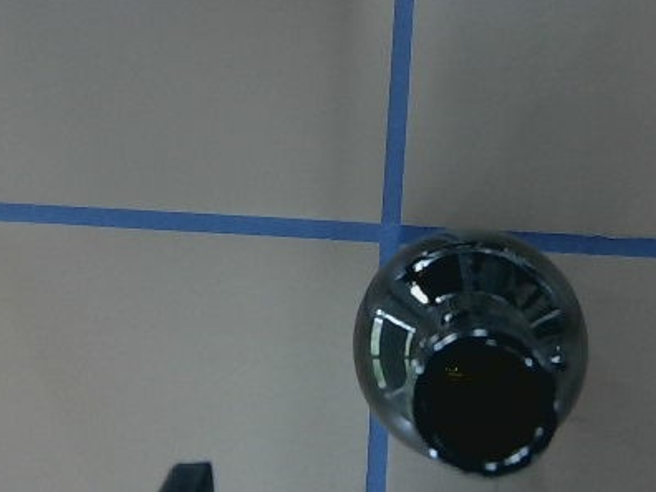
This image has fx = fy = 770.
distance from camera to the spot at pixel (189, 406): 40.0cm
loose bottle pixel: (481, 356)
